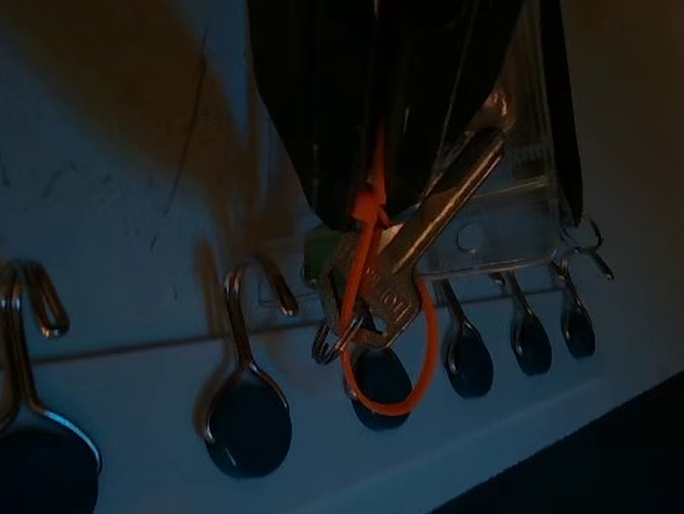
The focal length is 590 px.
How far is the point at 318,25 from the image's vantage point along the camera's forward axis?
71mm

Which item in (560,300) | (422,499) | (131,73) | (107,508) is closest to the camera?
(107,508)

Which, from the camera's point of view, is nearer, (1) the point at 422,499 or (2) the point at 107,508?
(2) the point at 107,508

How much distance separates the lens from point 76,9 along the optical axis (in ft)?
0.346

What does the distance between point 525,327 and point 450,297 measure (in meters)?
0.041

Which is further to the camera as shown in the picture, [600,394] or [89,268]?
[600,394]

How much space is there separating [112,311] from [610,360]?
20.7 cm

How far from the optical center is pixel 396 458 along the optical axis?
14.0 cm

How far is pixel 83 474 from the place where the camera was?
0.284ft

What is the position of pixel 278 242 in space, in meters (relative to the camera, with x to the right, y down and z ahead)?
(-0.014, -0.003, 0.127)

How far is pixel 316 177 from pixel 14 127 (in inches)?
2.03

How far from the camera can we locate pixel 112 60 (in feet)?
0.358

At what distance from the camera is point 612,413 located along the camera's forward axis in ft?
0.751

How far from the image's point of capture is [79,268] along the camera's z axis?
9.8 cm

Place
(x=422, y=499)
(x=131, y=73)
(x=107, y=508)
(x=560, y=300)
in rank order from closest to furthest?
(x=107, y=508)
(x=131, y=73)
(x=422, y=499)
(x=560, y=300)

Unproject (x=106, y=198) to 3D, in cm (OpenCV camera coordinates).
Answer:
(-4.2, -1.1, 10.4)

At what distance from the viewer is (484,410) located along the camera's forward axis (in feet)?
0.562

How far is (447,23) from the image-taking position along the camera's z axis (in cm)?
7.1

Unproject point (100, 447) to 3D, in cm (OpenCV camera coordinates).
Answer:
(-3.9, 3.1, 9.2)

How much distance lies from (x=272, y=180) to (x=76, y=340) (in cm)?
5.5

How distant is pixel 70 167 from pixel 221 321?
0.040 metres

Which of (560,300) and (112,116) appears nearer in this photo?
(112,116)

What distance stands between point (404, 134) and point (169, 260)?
0.053 m
